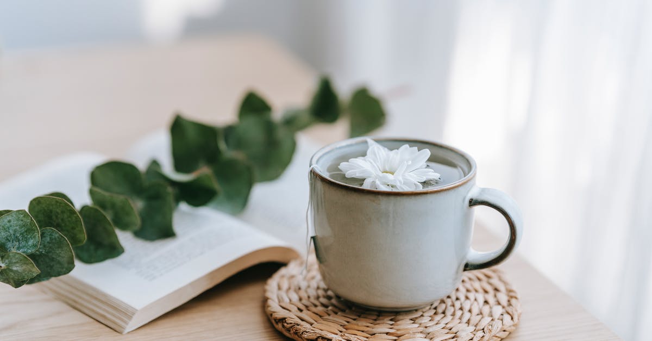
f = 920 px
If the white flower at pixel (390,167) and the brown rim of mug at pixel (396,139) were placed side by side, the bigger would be the brown rim of mug.
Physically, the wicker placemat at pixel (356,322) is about 14.5 cm in length.
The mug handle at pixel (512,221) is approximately 3.2 cm in width.
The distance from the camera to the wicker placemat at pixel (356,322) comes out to 51.5 cm.
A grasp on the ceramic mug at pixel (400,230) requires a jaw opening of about 9.1 cm.
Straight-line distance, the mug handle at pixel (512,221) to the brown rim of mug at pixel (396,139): 8.6 cm.
